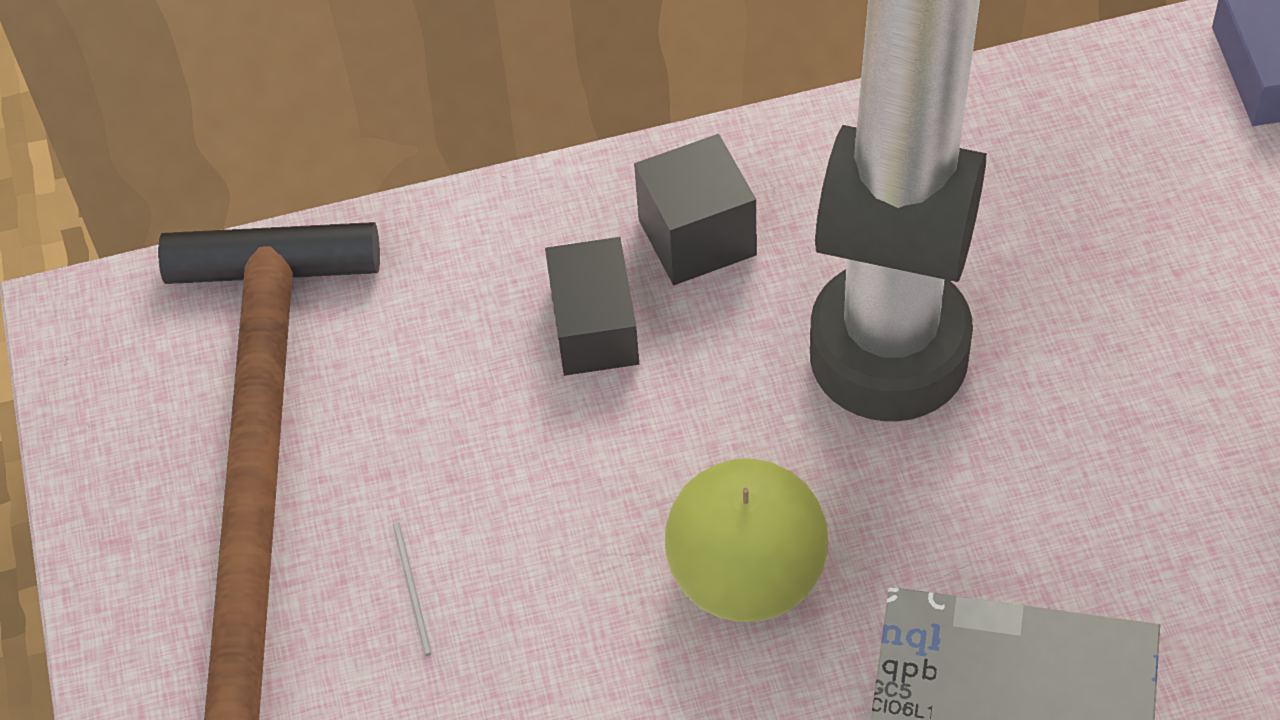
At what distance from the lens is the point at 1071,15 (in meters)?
1.781

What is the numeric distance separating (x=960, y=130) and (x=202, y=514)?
0.409m

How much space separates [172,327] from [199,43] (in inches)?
18.31

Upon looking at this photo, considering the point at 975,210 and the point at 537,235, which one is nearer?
the point at 975,210

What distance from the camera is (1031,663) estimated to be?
0.926m

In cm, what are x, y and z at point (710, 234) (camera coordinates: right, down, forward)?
(3.5, -6.3, 111.9)

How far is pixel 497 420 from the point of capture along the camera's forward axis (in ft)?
3.611

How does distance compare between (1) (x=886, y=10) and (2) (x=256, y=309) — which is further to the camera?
(2) (x=256, y=309)

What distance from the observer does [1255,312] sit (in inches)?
43.90

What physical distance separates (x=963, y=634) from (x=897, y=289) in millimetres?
172

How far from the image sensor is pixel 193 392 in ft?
3.671

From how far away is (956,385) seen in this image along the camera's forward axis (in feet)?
3.562

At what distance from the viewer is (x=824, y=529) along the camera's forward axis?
100.5cm

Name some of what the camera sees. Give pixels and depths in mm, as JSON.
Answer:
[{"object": "block", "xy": [696, 209], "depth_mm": 1109}, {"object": "hammer", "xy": [256, 421], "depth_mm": 1077}]

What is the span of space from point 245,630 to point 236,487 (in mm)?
77

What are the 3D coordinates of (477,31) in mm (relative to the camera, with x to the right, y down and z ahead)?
(-118, -239, 1618)

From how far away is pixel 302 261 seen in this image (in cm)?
113.7

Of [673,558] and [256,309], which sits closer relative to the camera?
[673,558]
